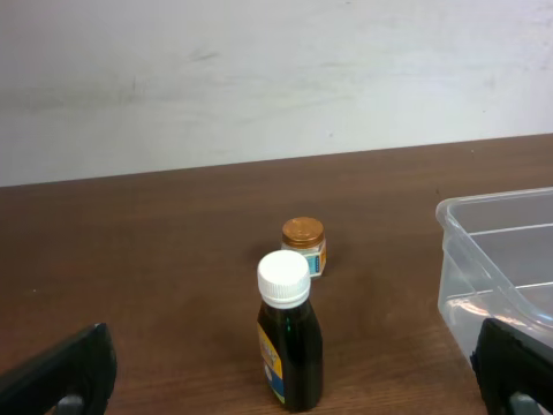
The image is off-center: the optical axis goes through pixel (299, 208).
so where's the gold lid relative to the camera? x, y, z please, in centimeters, axes x right, y up, z forward.
[0.4, -2.4, 34.9]

